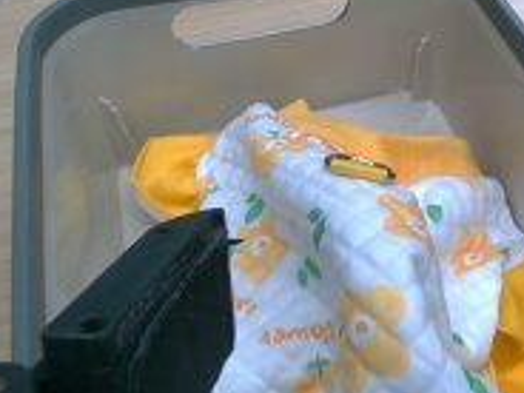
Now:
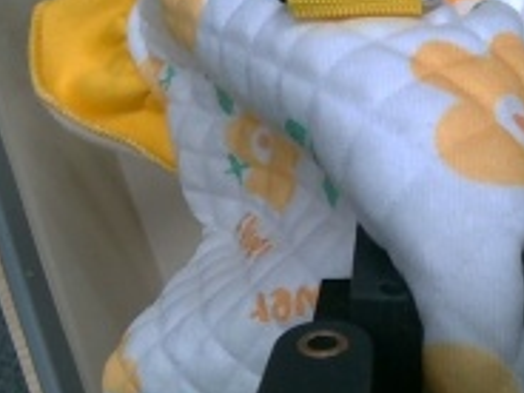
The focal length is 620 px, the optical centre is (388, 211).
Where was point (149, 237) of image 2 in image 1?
hidden
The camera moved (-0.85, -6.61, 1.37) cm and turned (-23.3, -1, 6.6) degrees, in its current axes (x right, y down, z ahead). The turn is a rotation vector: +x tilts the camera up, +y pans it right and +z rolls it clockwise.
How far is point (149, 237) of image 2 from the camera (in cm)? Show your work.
In image 1: hidden, so can't triangulate
Depth by eye ≈ 24.9 cm
